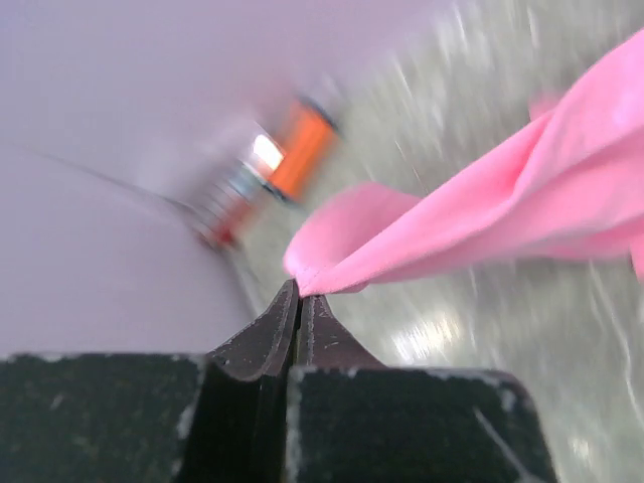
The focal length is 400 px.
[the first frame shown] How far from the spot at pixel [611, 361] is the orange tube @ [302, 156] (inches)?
About 17.1 inches
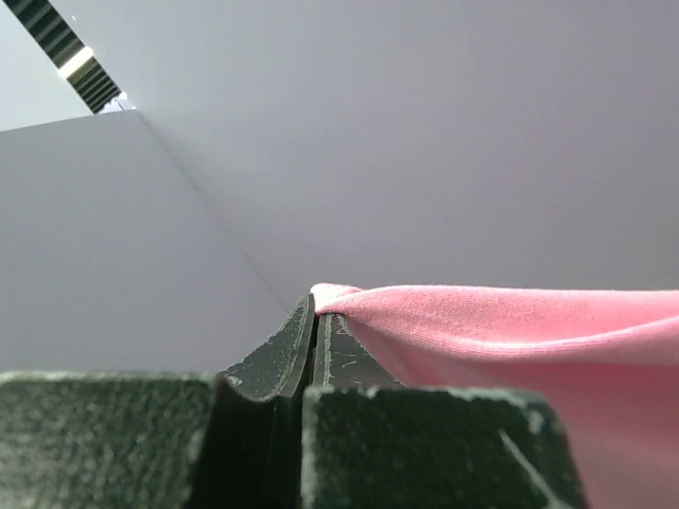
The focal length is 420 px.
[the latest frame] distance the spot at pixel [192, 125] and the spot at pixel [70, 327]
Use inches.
About 14.1 inches
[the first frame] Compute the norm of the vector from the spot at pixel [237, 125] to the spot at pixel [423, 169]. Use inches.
About 10.5 inches
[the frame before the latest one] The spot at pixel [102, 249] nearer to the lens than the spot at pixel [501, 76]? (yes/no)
Yes
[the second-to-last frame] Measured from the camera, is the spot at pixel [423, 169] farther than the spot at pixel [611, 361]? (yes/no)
Yes
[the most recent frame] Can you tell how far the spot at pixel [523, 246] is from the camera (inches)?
About 24.7 inches
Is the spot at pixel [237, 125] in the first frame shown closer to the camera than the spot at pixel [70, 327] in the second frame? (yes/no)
No
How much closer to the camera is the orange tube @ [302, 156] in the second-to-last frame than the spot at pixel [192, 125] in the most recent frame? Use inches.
3.9 inches
